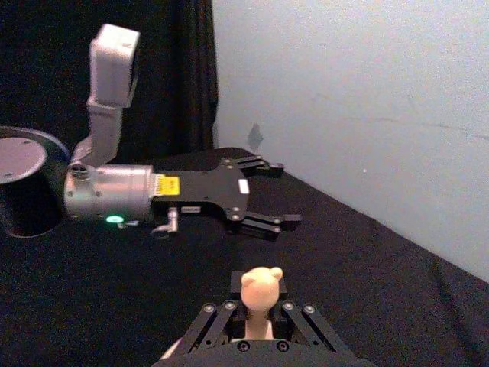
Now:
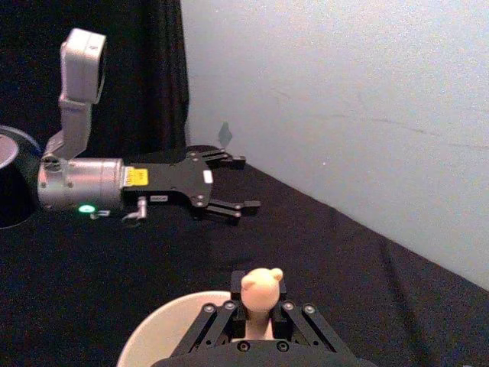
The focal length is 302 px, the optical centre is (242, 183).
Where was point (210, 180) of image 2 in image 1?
[246, 191]
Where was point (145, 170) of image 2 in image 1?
[176, 179]
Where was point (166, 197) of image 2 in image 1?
[198, 208]
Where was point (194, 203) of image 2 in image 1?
[229, 216]
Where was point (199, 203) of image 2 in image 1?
[235, 216]
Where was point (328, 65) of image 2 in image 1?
[373, 63]
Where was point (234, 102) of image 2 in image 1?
[266, 103]
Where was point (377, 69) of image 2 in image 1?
[432, 67]
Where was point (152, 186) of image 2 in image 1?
[184, 196]
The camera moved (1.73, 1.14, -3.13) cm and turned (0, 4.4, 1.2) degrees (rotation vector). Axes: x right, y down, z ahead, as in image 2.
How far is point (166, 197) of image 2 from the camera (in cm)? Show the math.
Match in image 1: (198, 208)
Lens distortion: small
Corrected for the turn = (198, 208) rotated by (0, -4.4, -1.2) degrees = (175, 210)
Disparity in y = 210 - 197 = 13 px
Pixels from centre = 210 - 183 = 27 px
Depth = (focal length × move down - pixels from centre × move ahead) / disparity = (302 × 1.14 - 27 × (-3.13)) / 13 = (344.28 - (-84.51)) / 13 = 428.79 / 13 = 33.0 cm
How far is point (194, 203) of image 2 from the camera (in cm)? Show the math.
Match in image 1: (229, 216)
Lens distortion: small
Corrected for the turn = (229, 216) rotated by (0, -4.4, -1.2) degrees = (206, 217)
Disparity in y = 217 - 203 = 14 px
Pixels from centre = 217 - 183 = 34 px
Depth = (focal length × move down - pixels from centre × move ahead) / disparity = (302 × 1.14 - 34 × (-3.13)) / 14 = (344.28 - (-106.42)) / 14 = 450.7 / 14 = 32.2 cm
